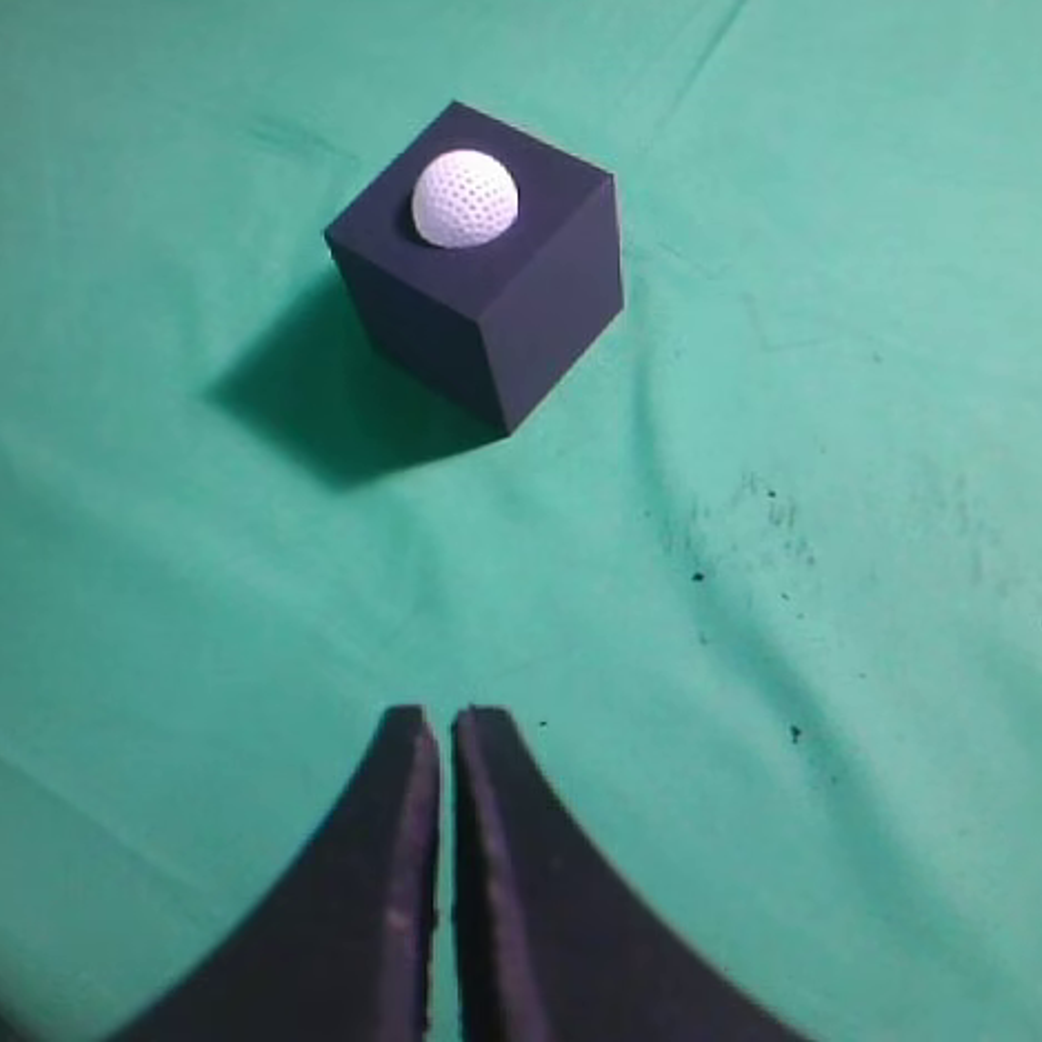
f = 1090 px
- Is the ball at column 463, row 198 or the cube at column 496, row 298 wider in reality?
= cube
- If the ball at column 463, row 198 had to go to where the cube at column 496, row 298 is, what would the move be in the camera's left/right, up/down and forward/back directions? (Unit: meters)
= 0.012 right, 0.037 down and 0.010 back
